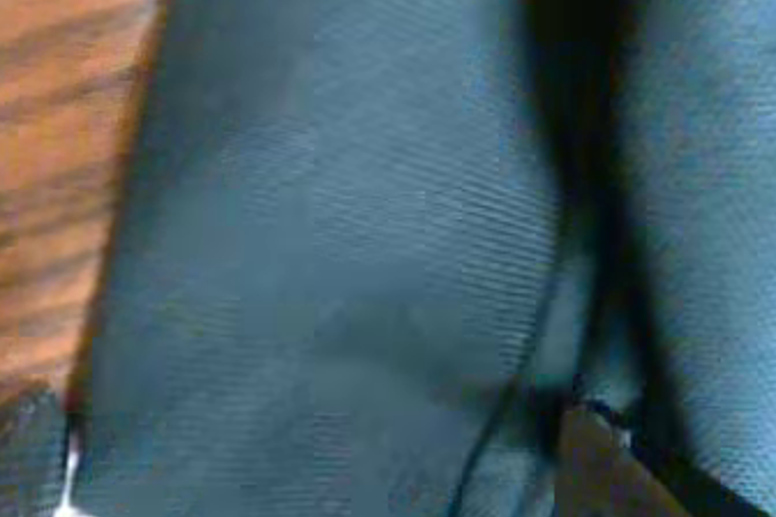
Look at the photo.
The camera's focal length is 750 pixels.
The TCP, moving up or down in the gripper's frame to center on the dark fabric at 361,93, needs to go 0.040 meters up.
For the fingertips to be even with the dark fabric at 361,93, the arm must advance 0.015 meters.
